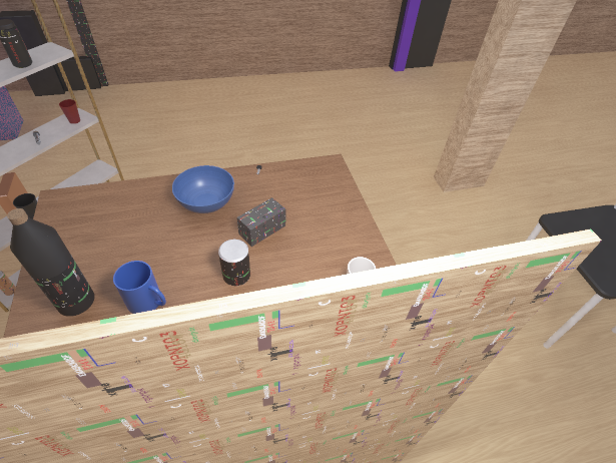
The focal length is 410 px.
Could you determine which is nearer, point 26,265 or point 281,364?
point 281,364

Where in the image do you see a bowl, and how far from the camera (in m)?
(203, 188), 1.291 m

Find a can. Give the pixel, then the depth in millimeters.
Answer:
(234, 262), 985 millimeters

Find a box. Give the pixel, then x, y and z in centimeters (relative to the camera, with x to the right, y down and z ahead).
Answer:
[261, 221], at (-12.8, -2.6, 112.3)

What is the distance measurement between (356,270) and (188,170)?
607 millimetres

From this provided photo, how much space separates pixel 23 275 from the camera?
41.41 inches

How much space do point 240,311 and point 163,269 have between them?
0.730m

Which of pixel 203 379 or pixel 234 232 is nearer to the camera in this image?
pixel 203 379

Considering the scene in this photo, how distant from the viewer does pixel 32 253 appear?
0.808 metres

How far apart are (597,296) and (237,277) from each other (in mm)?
1406

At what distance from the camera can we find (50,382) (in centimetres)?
43.9

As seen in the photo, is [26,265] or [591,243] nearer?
[591,243]

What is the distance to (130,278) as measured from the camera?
0.999 metres

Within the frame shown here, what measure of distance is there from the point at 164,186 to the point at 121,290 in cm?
47.7

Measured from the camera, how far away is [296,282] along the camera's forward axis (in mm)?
1084

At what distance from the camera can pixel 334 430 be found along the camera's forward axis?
0.879 metres

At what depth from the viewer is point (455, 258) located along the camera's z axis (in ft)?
1.619

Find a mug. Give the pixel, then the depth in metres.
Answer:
(141, 295), 0.939 metres

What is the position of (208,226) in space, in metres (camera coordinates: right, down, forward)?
(-0.294, -0.013, 1.198)

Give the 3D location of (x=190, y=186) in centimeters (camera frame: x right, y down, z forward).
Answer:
(-36.9, -14.0, 127.3)

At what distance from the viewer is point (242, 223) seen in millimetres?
1121
